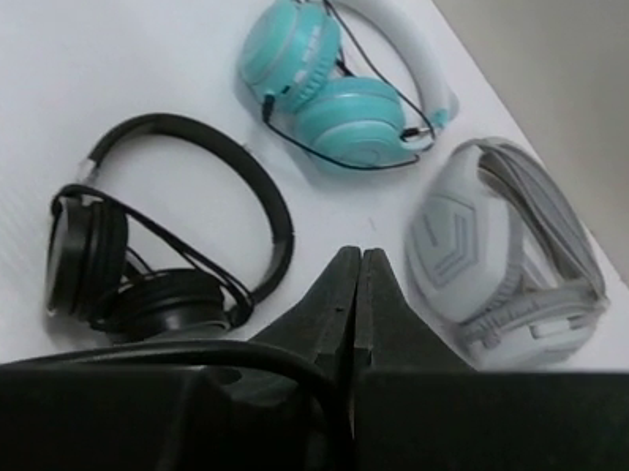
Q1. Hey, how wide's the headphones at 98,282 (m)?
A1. 0.156

